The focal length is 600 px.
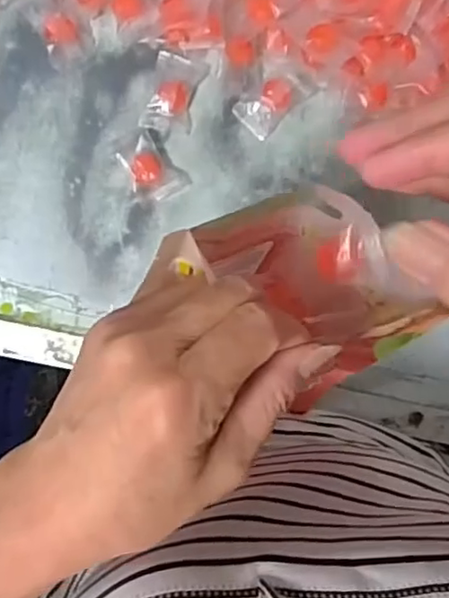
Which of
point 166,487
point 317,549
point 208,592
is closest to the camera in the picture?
point 166,487

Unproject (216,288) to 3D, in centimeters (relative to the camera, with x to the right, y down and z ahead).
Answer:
(-0.2, -0.4, 21.5)

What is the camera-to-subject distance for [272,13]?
1.381 ft

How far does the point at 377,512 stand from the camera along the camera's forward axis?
30.2 centimetres

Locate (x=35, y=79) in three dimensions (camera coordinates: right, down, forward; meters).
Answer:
(-0.135, -0.157, 0.438)

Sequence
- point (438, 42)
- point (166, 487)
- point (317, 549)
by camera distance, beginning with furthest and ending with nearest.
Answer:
point (438, 42), point (317, 549), point (166, 487)

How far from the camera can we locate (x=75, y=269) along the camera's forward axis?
43.8 centimetres

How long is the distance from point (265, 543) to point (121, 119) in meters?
0.31

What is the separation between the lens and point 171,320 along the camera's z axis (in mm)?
207

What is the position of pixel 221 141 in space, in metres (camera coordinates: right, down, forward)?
(-0.002, -0.117, 0.445)

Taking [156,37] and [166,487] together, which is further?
[156,37]

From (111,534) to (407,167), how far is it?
0.514 ft

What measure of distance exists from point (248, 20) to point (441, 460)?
0.35m

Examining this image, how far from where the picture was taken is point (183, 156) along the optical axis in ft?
1.45

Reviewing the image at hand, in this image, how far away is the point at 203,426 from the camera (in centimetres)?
18.8

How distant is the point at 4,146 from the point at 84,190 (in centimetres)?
6.4

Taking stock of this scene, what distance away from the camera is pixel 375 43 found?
1.394ft

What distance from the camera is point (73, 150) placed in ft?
1.44

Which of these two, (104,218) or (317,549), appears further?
(104,218)

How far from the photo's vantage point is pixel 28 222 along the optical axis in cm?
43.7

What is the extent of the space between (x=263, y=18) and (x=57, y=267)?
228 millimetres

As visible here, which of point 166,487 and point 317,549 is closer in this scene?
point 166,487

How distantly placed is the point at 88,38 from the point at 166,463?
34.8 centimetres
